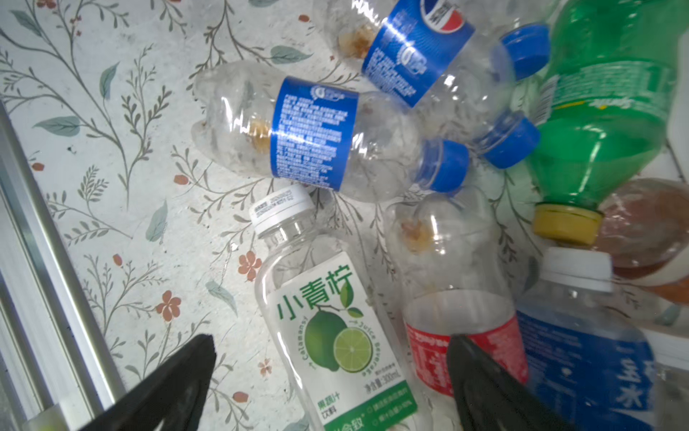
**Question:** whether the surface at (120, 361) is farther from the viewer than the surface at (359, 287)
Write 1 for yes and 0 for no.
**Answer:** 1

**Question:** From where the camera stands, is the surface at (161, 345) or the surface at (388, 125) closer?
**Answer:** The surface at (388, 125).

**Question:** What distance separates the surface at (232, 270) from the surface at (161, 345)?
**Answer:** 70 mm.

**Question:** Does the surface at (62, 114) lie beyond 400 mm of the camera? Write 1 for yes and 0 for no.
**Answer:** 0

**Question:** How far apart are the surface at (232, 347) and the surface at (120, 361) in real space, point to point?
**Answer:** 80 mm.

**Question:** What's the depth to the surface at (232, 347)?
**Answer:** 174 mm.

